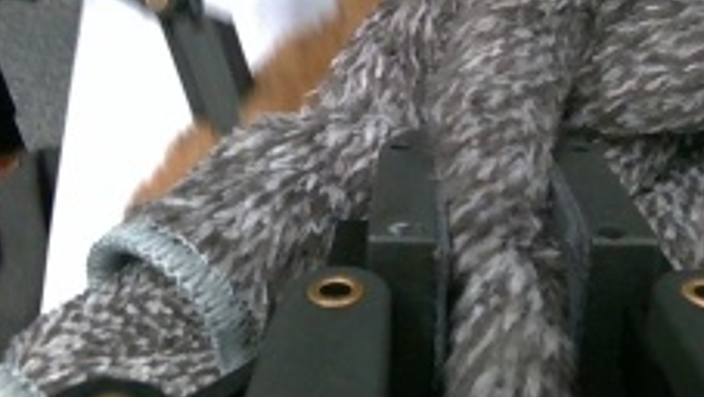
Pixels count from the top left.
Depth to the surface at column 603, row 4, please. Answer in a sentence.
From the viewpoint of this photo, the surface at column 603, row 4 is 0.091 m away.
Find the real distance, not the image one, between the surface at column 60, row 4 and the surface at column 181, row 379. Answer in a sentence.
In the real scene, the surface at column 60, row 4 and the surface at column 181, row 379 are separated by 1.333 m, point to point.
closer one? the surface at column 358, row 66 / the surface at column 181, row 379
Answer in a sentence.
Of the surface at column 358, row 66 and the surface at column 181, row 379, nearest the camera position is the surface at column 181, row 379.
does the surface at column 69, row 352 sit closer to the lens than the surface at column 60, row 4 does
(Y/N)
Y
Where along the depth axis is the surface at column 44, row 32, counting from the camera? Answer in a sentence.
The camera is separated from the surface at column 44, row 32 by 1.222 m.
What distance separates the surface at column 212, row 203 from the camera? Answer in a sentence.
The z-distance from the camera to the surface at column 212, row 203 is 0.092 m.
